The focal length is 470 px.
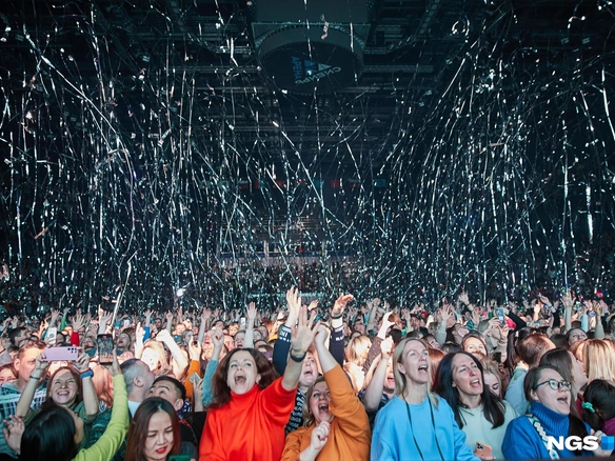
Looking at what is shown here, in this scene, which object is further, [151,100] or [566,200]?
[566,200]

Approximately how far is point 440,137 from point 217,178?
6.78 meters

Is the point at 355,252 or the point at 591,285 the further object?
the point at 355,252

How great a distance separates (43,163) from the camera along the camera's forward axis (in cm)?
1236

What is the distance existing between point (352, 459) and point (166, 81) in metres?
8.24

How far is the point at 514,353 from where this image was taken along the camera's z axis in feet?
13.9

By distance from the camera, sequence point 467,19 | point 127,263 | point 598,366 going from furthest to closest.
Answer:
point 127,263 → point 467,19 → point 598,366

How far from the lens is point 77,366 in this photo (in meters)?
3.03

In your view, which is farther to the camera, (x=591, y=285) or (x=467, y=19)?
(x=591, y=285)

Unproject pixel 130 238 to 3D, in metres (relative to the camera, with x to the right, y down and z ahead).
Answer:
(-6.29, 0.28, 16.71)

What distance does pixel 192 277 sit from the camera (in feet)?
48.9

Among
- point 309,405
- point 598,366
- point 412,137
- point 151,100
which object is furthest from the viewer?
point 412,137

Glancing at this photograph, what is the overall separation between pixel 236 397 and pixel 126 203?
14.9m

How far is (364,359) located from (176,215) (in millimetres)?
13843

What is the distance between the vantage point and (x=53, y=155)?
41.9 ft

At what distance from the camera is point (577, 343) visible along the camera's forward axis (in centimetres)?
377

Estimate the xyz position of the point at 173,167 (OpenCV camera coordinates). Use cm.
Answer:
(-396, -185, 1391)

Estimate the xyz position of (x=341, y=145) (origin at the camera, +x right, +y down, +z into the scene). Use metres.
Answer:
(1.00, -2.47, 13.70)

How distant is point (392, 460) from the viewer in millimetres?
2099

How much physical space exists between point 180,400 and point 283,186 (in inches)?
598

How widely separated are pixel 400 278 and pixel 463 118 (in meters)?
6.50

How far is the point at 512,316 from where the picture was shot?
5.71 m

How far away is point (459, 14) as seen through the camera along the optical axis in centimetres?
710
